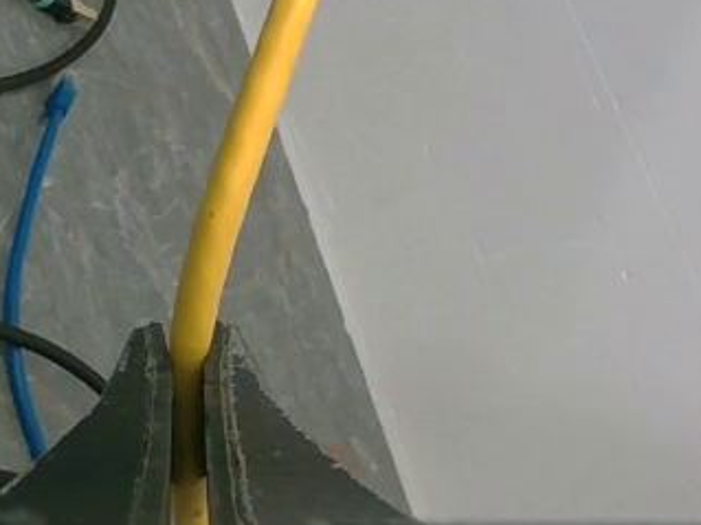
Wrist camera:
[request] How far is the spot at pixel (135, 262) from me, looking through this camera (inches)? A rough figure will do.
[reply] 19
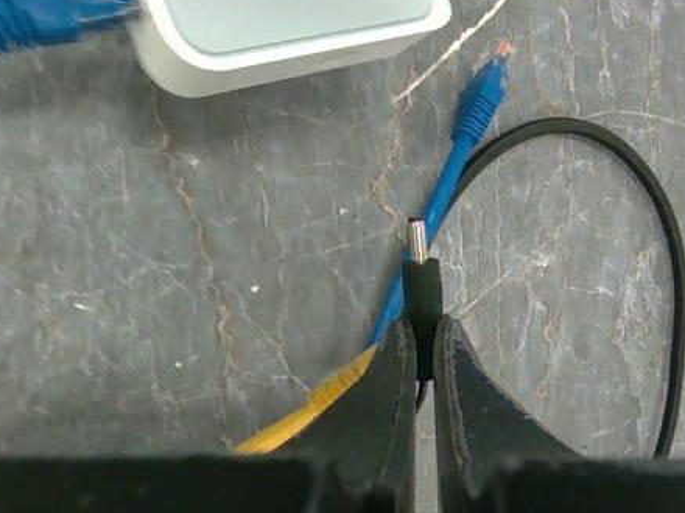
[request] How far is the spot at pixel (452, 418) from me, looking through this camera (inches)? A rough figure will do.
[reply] 3
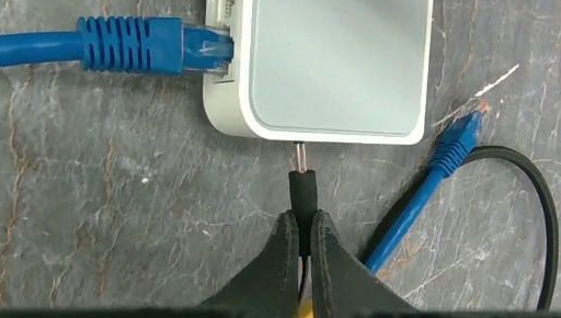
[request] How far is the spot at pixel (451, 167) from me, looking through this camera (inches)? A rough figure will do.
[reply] 8
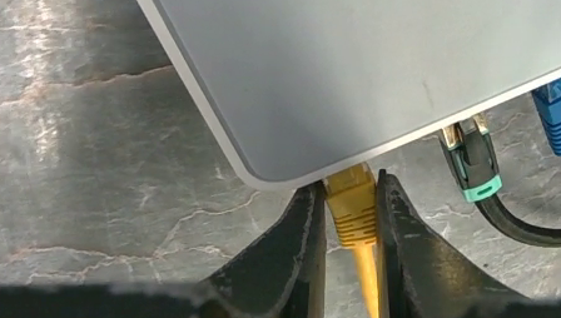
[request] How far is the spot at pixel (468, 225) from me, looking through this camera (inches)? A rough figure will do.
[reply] 8
